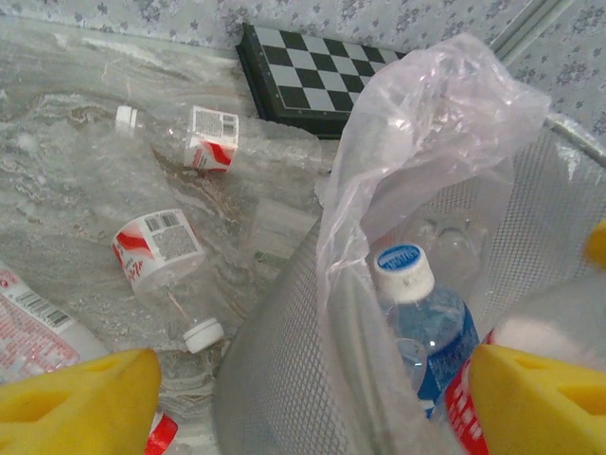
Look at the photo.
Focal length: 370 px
The red-and-white barcoded label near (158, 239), as compared with the blue-labelled bottle, is found further to the left in the image.
The red-and-white barcoded label is the target; the vertical direction the blue-labelled bottle needs to travel in the image is up.
toward the red-and-white barcoded label, the camera-relative depth direction for the blue-labelled bottle: farther
